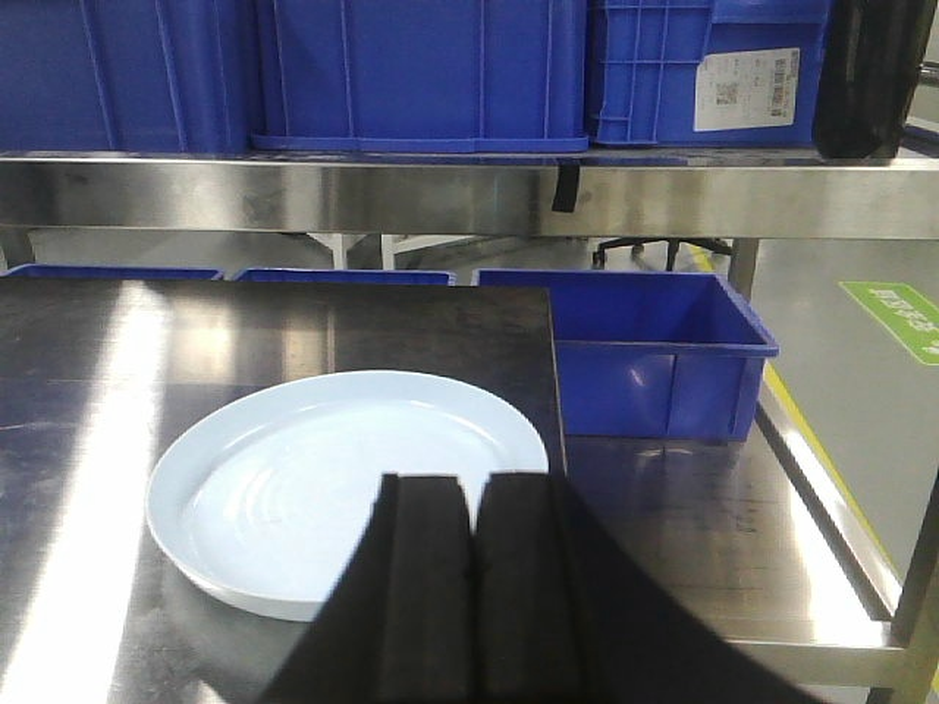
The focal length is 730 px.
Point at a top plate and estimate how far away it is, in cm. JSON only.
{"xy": [261, 495], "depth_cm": 35.3}
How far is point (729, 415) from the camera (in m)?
1.13
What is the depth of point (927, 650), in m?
0.70
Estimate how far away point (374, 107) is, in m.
0.75
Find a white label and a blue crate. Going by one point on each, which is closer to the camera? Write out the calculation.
White label: at (744, 88), depth ~ 72.9 cm
Blue crate: at (663, 352), depth ~ 109.3 cm
Depths: 72.9 < 109.3
Closer: white label
